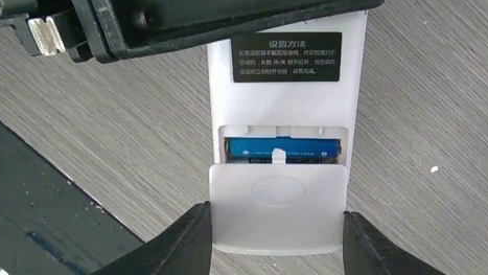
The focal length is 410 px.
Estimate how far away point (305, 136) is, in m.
0.14
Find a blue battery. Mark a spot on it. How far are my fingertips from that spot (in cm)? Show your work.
Where the fingertips would meet: at (278, 215), depth ≈ 14.9 cm
Blue battery: at (238, 147), depth ≈ 14.2 cm
Ahead = object depth − fingertip depth = 14.2 − 14.9 = -0.7 cm
Right of the fingertips ≈ -1.4 cm
Down from the fingertips ≈ -2.4 cm
Total distance = √(ahead² + right² + down²) = √((-0.7)² + (-1.4)² + (-2.4)²) = 2.9 cm
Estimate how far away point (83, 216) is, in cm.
31.2
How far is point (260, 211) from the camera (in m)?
0.15
